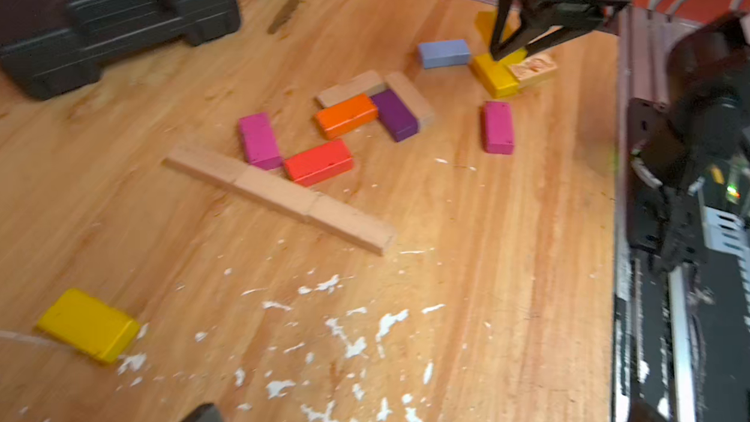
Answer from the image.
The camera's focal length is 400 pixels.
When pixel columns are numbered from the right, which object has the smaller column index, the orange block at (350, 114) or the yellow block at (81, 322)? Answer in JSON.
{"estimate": "the orange block"}
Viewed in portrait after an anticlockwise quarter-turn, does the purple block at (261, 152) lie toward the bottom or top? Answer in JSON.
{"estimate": "bottom"}
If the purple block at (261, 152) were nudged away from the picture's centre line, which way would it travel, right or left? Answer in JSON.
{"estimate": "left"}
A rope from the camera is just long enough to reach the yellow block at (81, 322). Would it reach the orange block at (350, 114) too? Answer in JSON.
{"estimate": "no"}
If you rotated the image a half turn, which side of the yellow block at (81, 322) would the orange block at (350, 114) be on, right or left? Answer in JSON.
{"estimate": "left"}
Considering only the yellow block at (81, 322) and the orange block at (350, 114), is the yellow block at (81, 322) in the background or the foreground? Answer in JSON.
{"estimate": "the foreground"}
